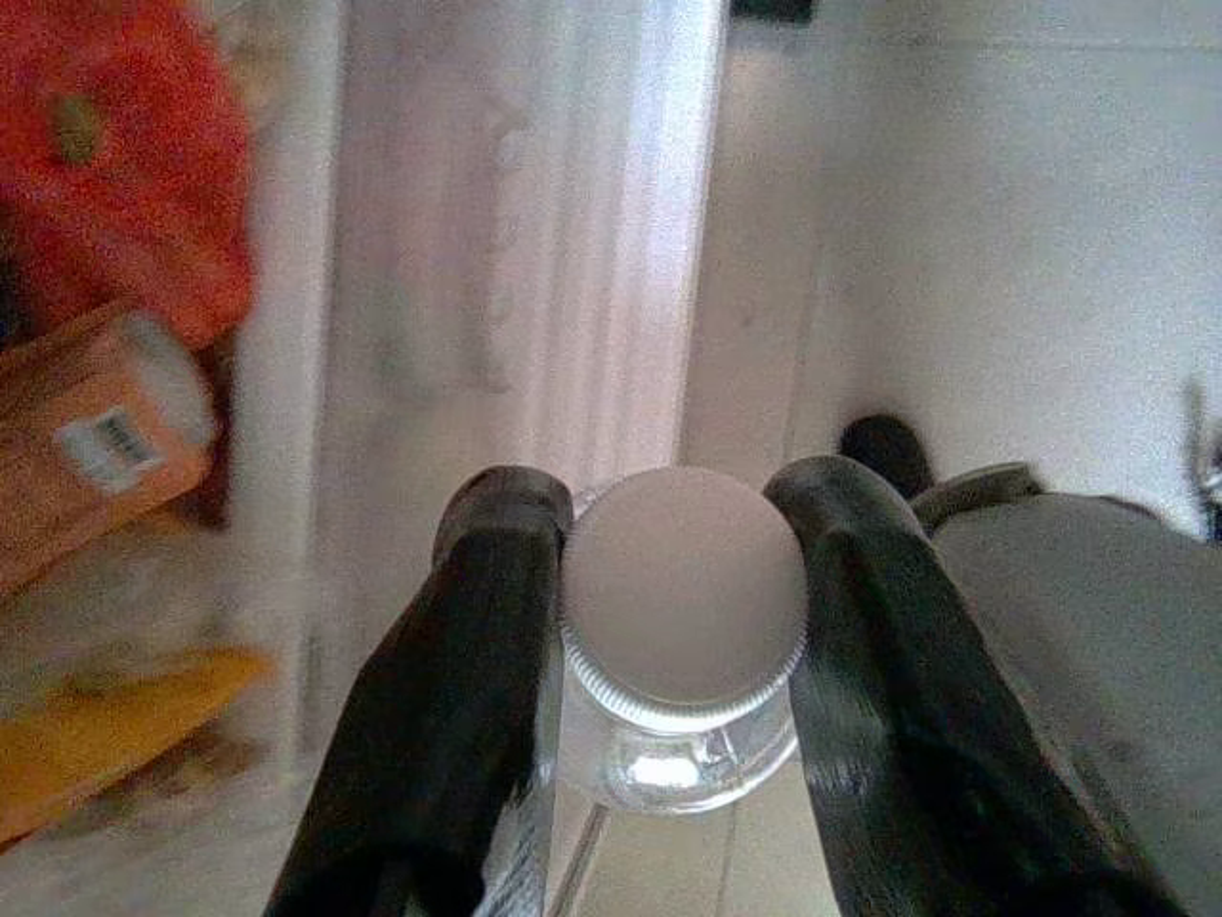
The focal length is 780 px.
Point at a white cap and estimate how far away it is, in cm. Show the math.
Pixel: (682, 618)
Edges: (684, 469), (684, 730)
Size in pixels = 730 - 469 = 261 px
Physical size ≈ 2.8 cm
Depth = focal length * physical size / size in pixels = 780 * 2.8 / 261 = 8.4 cm
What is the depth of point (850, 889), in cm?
7.1
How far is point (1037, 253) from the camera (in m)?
0.607
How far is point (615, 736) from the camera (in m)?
0.091
